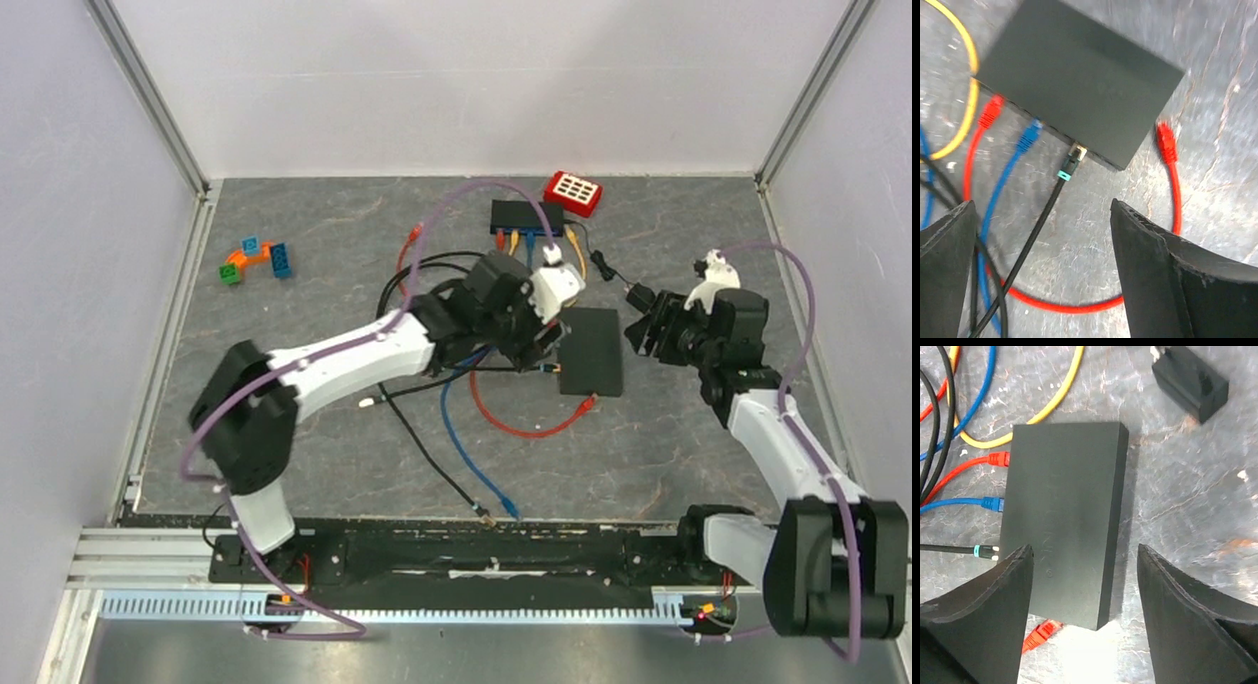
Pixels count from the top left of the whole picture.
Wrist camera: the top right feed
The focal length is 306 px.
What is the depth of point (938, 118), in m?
0.299
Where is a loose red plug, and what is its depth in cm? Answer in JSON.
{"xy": [1165, 141], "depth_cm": 26.9}
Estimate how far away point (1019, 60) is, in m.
0.270
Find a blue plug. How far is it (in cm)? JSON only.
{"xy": [1030, 136], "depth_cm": 27.4}
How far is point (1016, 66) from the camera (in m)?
0.270
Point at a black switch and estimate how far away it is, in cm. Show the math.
Position in the image: (1082, 78)
Edge pixels: (1001, 32), (1155, 122)
Size in pixels = sqrt((1155 - 1001)**2 + (122 - 32)**2) = 178 px
True size ~ 15.7 cm
Distance = focal length * true size / size in pixels = 306 * 15.7 / 178 = 27.0 cm
